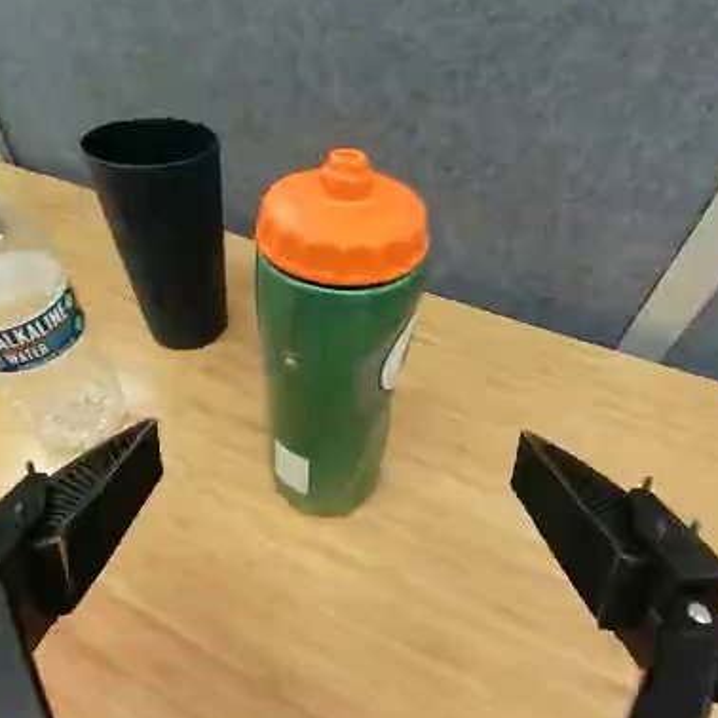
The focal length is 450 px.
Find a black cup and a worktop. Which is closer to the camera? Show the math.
Black cup: pixel (158, 228), depth ≈ 30.5 cm
Worktop: pixel (337, 677), depth ≈ 23.2 cm
Compare the depths: 23.2 < 30.5
Closer: worktop
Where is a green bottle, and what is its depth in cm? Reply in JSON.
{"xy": [346, 363], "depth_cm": 19.3}
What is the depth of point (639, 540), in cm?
11.6
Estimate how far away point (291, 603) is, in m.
0.256
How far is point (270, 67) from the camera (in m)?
0.426
